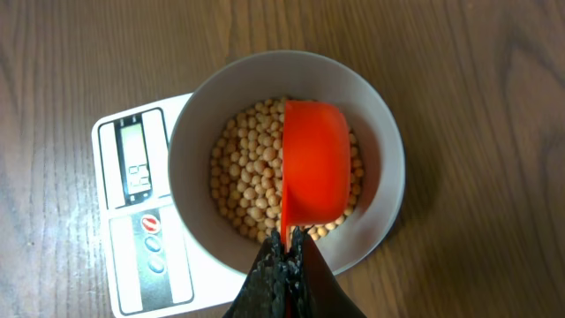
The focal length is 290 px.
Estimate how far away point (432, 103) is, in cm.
23.7
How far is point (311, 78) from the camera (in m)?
0.17
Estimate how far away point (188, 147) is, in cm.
16.0
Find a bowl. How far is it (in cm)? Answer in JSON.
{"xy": [303, 75], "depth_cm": 16.8}
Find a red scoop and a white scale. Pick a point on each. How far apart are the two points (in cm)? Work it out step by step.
Red scoop: pixel (316, 160), depth ≈ 11.7 cm
White scale: pixel (169, 279), depth ≈ 19.5 cm
Offset across the image ≈ 12.2 cm
Depth offset = 19.5 - 11.7 = 7.8 cm
Total distance = √(offset across the image² + depth offset²) = √(12.2² + 7.8²) = 14.5 cm
